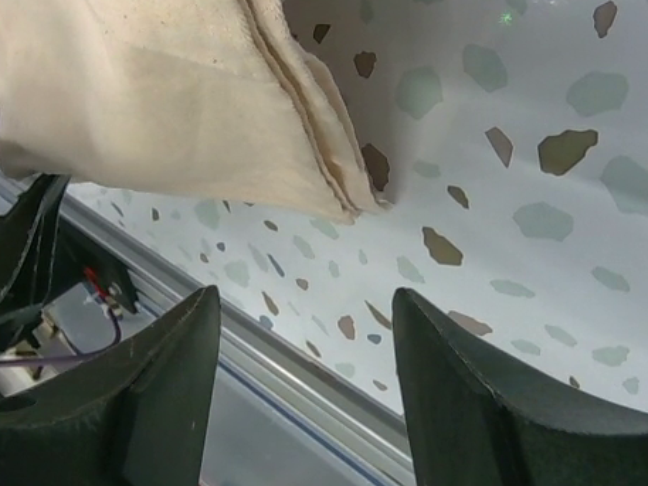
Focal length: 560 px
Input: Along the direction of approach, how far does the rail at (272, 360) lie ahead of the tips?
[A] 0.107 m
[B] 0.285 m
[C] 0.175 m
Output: [A] 0.107 m
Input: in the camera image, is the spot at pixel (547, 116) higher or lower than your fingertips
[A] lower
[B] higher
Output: [B] higher
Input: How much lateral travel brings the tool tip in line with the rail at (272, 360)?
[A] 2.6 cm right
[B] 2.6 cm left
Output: [B] 2.6 cm left
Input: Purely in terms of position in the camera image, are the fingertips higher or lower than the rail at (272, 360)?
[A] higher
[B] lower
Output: [A] higher
